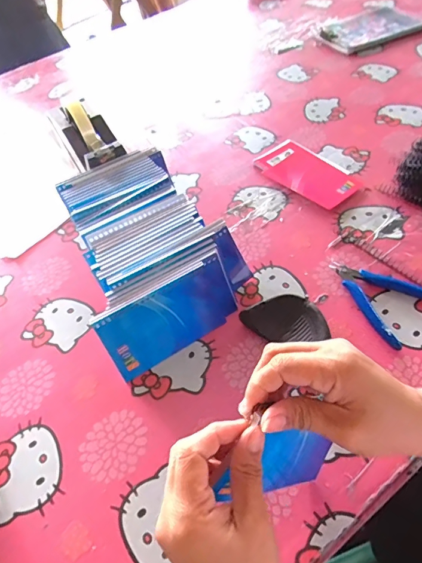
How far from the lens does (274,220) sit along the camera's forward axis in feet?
1.837

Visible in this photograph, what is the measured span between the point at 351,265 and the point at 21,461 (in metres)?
0.424

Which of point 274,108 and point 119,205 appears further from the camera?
point 274,108

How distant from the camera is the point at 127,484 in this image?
37.9 centimetres

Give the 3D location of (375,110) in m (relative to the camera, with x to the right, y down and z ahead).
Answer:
(0.297, -0.309, 0.705)

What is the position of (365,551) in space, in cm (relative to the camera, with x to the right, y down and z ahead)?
(19.5, 34.0, 51.6)

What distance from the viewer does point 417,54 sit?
0.806m

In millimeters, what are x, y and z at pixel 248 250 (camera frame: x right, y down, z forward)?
(50, -42, 532)

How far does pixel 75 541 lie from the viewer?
1.171 feet

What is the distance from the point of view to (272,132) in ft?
2.260

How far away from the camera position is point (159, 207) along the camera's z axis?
0.495m

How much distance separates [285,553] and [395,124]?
64.1cm

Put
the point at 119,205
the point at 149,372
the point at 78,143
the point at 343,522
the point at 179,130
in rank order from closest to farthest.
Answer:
1. the point at 343,522
2. the point at 149,372
3. the point at 119,205
4. the point at 78,143
5. the point at 179,130

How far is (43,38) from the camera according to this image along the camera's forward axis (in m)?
1.570

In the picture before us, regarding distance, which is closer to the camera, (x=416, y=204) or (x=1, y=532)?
(x=1, y=532)

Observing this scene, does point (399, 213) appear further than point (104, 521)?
Yes

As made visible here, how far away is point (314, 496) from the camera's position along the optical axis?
35.2 centimetres

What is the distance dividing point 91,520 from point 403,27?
43.03 inches

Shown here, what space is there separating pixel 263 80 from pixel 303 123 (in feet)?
0.543

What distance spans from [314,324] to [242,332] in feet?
0.263

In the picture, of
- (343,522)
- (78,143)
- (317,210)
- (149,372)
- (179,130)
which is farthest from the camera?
(179,130)

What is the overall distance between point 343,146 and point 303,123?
0.105 meters

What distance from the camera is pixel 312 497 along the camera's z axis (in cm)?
35.2
